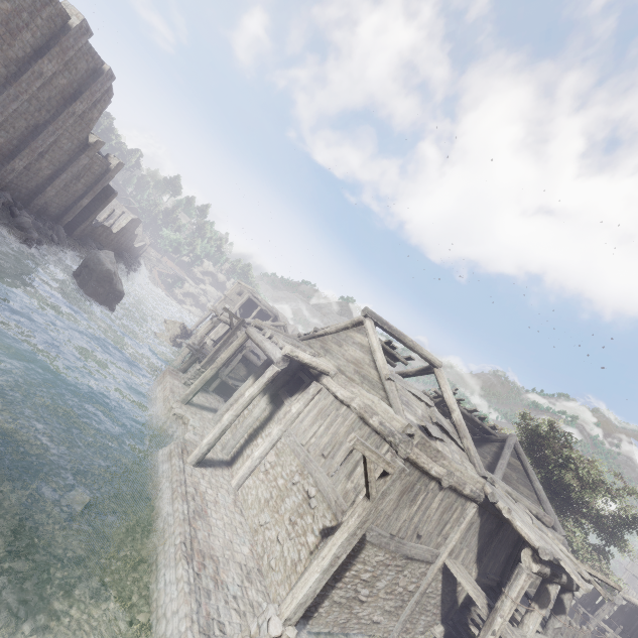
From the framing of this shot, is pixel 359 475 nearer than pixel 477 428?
Yes

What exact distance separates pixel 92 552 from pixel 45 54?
26.6 m

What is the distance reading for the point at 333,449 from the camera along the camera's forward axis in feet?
34.5

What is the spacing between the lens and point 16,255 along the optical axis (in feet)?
69.5

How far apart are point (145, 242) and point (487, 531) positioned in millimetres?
70529

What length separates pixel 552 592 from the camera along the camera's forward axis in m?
10.6

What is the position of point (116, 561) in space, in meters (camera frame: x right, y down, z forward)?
(-4.76, 5.72, 7.58)

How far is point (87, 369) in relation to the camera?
49.6 feet

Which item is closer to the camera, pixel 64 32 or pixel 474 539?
pixel 474 539

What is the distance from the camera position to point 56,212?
103 feet

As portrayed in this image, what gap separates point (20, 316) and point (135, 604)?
14013 mm

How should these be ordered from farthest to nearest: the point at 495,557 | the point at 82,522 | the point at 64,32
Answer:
1. the point at 64,32
2. the point at 495,557
3. the point at 82,522

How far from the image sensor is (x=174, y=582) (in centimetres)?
718

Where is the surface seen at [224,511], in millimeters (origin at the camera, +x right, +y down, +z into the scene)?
(-3075, 6265, 10476)

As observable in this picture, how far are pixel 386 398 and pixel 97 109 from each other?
3209 centimetres

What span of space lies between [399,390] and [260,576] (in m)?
6.70

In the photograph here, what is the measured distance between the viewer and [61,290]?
73.4 ft

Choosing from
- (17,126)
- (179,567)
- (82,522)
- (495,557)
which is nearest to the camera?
(179,567)

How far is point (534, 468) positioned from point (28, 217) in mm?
42557

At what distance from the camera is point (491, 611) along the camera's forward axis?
9548 mm

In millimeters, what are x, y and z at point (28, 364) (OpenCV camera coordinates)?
(-10837, 1703, 12065)

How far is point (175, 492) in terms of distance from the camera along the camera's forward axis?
31.1 ft

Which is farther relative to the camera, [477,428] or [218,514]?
[477,428]
